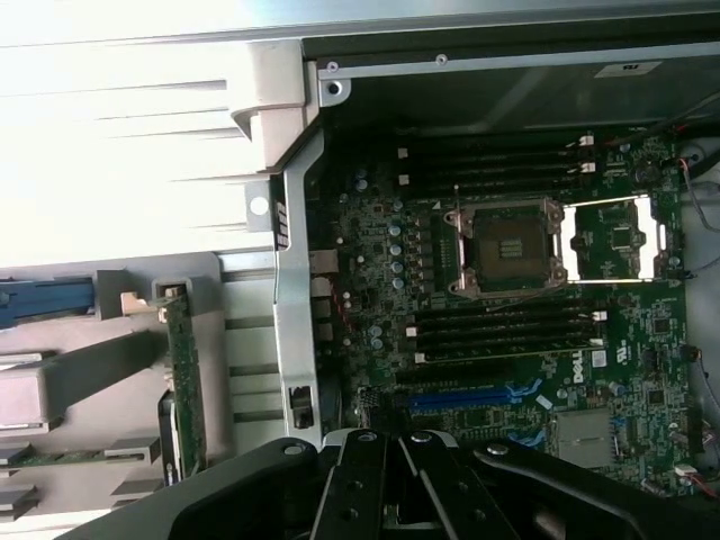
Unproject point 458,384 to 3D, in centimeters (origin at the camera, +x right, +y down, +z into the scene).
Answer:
(8.0, 8.7, 35.6)

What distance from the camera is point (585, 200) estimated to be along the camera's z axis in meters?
0.353

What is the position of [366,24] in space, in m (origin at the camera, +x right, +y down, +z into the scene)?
(0.006, -0.206, 0.359)

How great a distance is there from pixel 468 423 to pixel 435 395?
36 millimetres

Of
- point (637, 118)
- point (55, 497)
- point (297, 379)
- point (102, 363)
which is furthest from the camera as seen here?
point (55, 497)

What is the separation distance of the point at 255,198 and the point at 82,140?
24.5cm

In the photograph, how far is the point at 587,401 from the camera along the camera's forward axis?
35.8 centimetres

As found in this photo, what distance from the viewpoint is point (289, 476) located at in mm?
95

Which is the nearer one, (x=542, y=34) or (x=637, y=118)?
(x=542, y=34)

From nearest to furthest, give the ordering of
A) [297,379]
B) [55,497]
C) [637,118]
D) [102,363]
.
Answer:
[297,379], [102,363], [637,118], [55,497]

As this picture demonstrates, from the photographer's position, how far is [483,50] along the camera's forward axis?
20.4cm

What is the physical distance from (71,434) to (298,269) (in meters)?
0.292

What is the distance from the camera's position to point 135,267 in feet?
1.197

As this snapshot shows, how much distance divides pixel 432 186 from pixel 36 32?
0.349 metres

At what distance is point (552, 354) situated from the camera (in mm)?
356

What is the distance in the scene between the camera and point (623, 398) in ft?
1.176

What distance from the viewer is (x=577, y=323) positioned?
351mm

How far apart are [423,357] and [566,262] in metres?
0.135

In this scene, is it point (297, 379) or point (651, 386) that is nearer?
point (297, 379)

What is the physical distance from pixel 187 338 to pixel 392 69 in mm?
230

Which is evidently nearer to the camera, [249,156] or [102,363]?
[102,363]

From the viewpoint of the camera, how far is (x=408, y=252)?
350mm

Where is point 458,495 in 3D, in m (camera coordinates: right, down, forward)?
(0.019, 0.042, 0.083)
